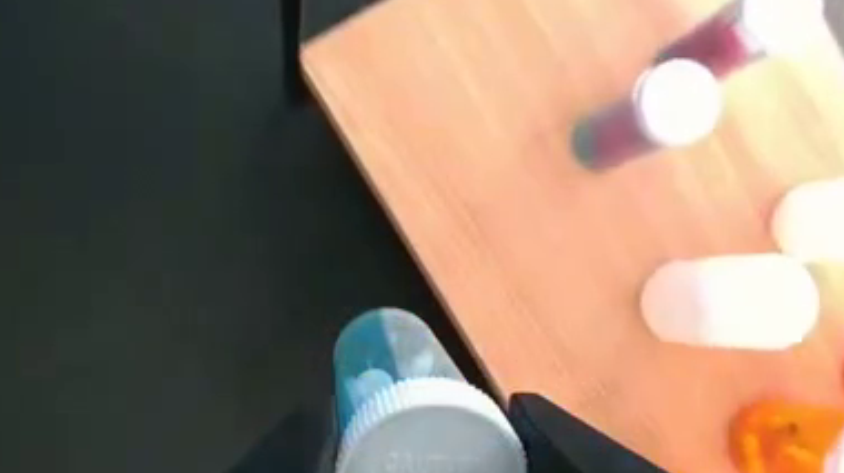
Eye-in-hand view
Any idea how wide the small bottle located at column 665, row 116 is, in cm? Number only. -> 2.1
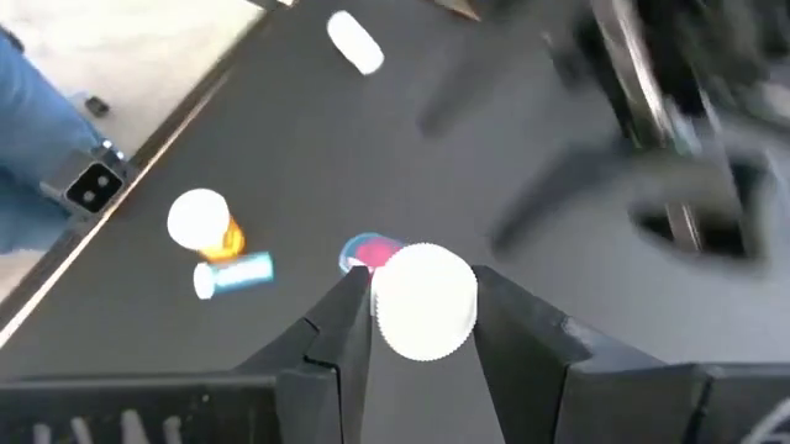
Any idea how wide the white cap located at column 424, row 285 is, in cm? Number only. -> 2.4
